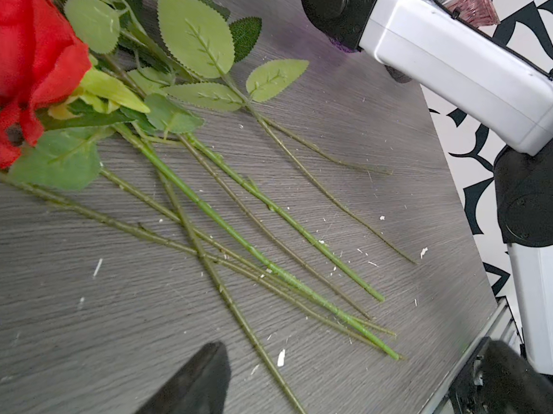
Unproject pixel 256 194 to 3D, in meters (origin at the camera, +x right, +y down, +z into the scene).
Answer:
(-0.014, -0.011, 0.297)

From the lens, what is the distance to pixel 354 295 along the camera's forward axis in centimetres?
34.1

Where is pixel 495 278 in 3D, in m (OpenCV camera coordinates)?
(0.520, 0.162, 0.688)

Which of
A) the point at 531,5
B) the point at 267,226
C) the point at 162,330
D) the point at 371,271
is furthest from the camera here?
the point at 531,5

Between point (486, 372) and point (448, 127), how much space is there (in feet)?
2.646

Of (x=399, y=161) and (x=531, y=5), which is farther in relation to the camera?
(x=531, y=5)

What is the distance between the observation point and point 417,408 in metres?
0.352

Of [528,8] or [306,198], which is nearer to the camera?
[306,198]

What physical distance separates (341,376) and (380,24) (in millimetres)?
292

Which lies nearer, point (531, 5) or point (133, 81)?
point (133, 81)

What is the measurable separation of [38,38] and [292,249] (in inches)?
8.49

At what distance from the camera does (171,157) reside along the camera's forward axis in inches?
10.24

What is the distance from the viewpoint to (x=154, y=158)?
237mm

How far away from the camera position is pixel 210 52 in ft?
0.831

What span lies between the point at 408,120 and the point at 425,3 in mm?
410

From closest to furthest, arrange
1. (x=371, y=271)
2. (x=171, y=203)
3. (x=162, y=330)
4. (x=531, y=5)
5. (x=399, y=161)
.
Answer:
(x=162, y=330) → (x=171, y=203) → (x=371, y=271) → (x=399, y=161) → (x=531, y=5)

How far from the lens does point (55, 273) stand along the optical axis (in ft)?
0.657

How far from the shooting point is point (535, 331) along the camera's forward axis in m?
0.332

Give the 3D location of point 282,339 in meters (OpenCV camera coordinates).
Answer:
(0.008, 0.098, 0.272)

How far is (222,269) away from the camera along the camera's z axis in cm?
25.8

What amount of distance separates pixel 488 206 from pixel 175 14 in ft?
2.459

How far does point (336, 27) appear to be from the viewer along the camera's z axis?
0.263 m

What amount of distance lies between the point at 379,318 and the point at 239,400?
0.185 metres
